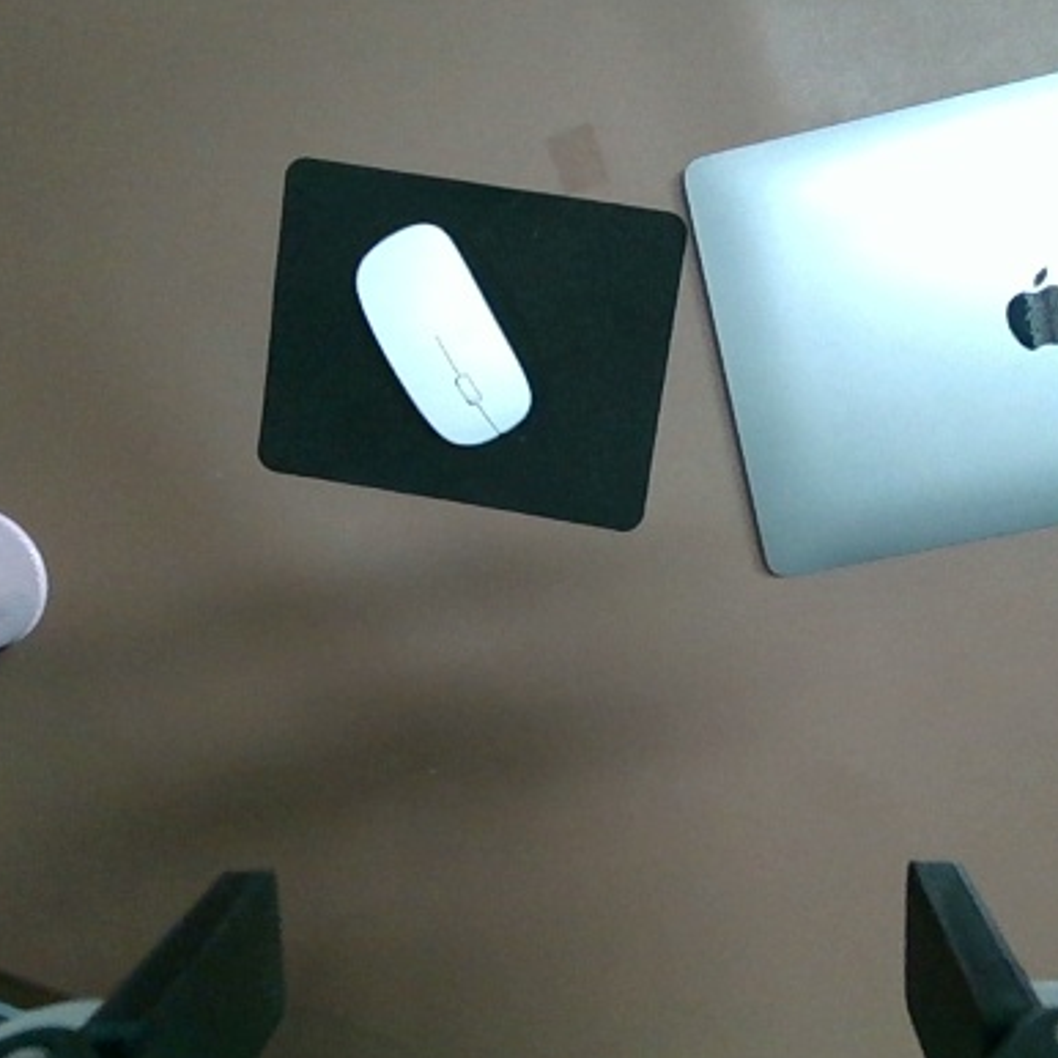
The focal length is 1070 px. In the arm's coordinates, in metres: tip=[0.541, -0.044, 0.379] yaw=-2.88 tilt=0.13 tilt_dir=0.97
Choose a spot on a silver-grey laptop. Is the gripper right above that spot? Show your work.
Silver-grey laptop: at (1045, 300)
Where the gripper would land: (723, 479)
Gap right in the picture ≈ 0.155 m
Gap up in the picture ≈ 0.087 m
Picture right, in the arm's axes = (cos(yaw), sin(yaw)) = (cos(-2.88), sin(-2.88)) = (-0.966, -0.259)
Picture up, in the arm's axes = (-sin(yaw), cos(yaw)) = (0.259, -0.966)
Move = gap right × picture right + gap up × picture up = 0.155 × (-0.966, -0.259) + 0.087 × (0.259, -0.966) = (-0.127, -0.124) m
Goal = tip + move = (0.541, -0.044) + (-0.127, -0.124) = (0.414, -0.168) m
Distance to move = √((-0.127)² + (-0.124)²) = 0.177 m
Lined up (within 0.02 m)? 0.177 ≥ 0.02, so no
